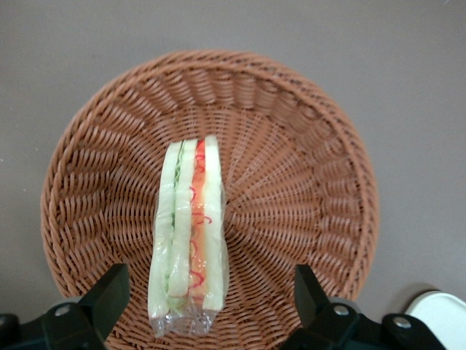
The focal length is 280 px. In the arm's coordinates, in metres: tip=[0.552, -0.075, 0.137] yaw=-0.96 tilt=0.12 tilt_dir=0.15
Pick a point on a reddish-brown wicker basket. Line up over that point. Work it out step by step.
Reddish-brown wicker basket: pixel (306, 168)
Where the gripper would land: (214, 252)
Offset right in the image ≈ 0.092 m
Offset up in the image ≈ 0.054 m
Image right, in the arm's axes = (cos(yaw), sin(yaw)) = (cos(-0.96), sin(-0.96)) = (0.574, -0.819)
Image up, in the arm's axes = (-sin(yaw), cos(yaw)) = (0.819, 0.574)
Move = offset right × image right + offset up × image up = 0.092 × (0.574, -0.819) + 0.054 × (0.819, 0.574) = (0.097, -0.044) m
Goal = tip + move = (0.552, -0.075) + (0.097, -0.044) = (0.649, -0.119) m
Distance to move = √(0.097² + (-0.044)²) = 0.107 m
Lined up before moving (within 0.02 m)? 0.107 ≥ 0.02, so no
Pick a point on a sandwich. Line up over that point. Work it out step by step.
Sandwich: pixel (188, 227)
Where the gripper would land: (214, 252)
Offset right in the image ≈ -0.018 m
Offset up in the image ≈ 0.016 m
Image right, in the arm's axes = (cos(yaw), sin(yaw)) = (cos(-0.96), sin(-0.96)) = (0.574, -0.819)
Image up, in the arm's axes = (-sin(yaw), cos(yaw)) = (0.819, 0.574)
Move = offset right × image right + offset up × image up = -0.018 × (0.574, -0.819) + 0.016 × (0.819, 0.574) = (0.003, 0.024) m
Goal = tip + move = (0.552, -0.075) + (0.003, 0.024) = (0.555, -0.051) m
Distance to move = √(0.003² + 0.024²) = 0.024 m
Lined up before moving (within 0.02 m)? 0.024 ≥ 0.02, so no
